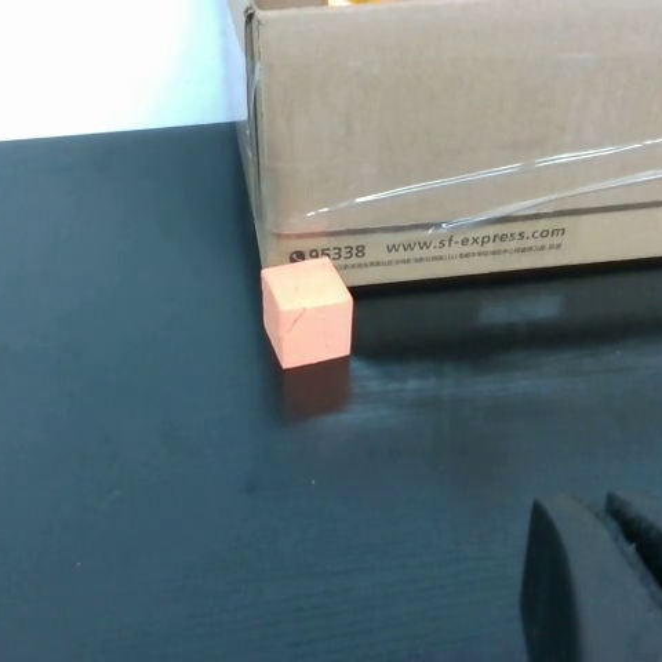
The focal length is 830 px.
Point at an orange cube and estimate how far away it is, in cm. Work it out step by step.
Pixel: (306, 313)
Opposite edges: (298, 263), (318, 361)
Apparent span = √((318 - 298)² + (361 - 263)²) = 100 px
Real span ≈ 4.9 cm
Distance from the camera = focal length · real span / apparent span = 830 · 4.9 / 100 = 40.7 cm
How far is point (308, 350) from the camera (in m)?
0.399
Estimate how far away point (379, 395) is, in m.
0.387
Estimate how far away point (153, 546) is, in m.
0.329
